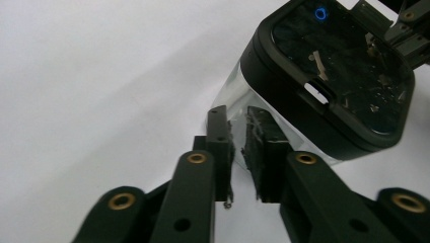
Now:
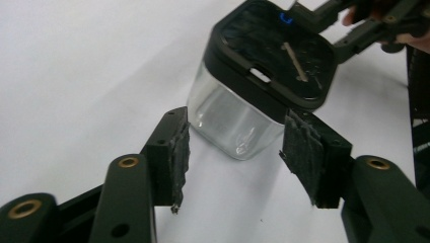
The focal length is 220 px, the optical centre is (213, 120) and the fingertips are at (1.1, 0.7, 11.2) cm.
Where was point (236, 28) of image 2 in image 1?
[290, 28]
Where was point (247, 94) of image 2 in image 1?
[294, 115]
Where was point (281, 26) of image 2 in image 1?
[344, 30]
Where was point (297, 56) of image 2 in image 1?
[365, 72]
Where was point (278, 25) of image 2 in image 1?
[340, 29]
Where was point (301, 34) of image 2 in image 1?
[368, 43]
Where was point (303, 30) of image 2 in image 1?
[370, 38]
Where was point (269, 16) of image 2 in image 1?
[329, 16]
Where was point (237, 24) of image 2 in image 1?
[291, 23]
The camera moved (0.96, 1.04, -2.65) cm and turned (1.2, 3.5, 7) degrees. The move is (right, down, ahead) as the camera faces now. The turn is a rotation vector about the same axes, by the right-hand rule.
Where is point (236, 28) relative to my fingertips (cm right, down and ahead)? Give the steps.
In image 1: (290, 28)
Lens distortion: small
Without the rotation = (290, 28) rotated by (-1.2, -3.5, -7) degrees = (264, 27)
Shift in x = 264 - 236 = 28 px
Pixels from centre = 264 - 213 = 51 px
Depth = (focal length * move right - pixels from centre * move ahead) / shift = (220 * 0.96 - 51 * (-2.65)) / 28 = (211.2 - (-135.15)) / 28 = 346.35 / 28 = 12.4 cm
Right of the camera = (x - centre x) * depth / focal length = (236 - 213) * 12.4 / 220 = 1.3 cm
Down from the camera = (y - centre y) * depth / focal length = (28 - 120) * 12.4 / 220 = -5.2 cm
From the fingertips = (right, down, depth) - fingertips = (1.3, -5.2, 12.4) - (1.1, 0.7, 11.2) = (0.2, -5.9, 1.2) cm
Between the fingers? no
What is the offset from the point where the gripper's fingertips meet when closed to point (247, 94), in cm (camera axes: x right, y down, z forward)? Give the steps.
In image 1: (294, 115)
Lens distortion: small
Without the rotation = (294, 115) rotated by (-1.2, -3.5, -7) degrees = (278, 111)
Shift in x = 278 - 247 = 31 px
Pixels from centre = 278 - 213 = 65 px
Depth = (focal length * move right - pixels from centre * move ahead) / shift = (220 * 0.96 - 65 * (-2.65)) / 31 = (211.2 - (-172.25)) / 31 = 383.45 / 31 = 12.4 cm
Right of the camera = (x - centre x) * depth / focal length = (247 - 213) * 12.4 / 220 = 1.9 cm
Down from the camera = (y - centre y) * depth / focal length = (94 - 120) * 12.4 / 220 = -1.5 cm
From the fingertips = (right, down, depth) - fingertips = (1.9, -1.5, 12.4) - (1.1, 0.7, 11.2) = (0.8, -2.2, 1.2) cm
Between the fingers? no
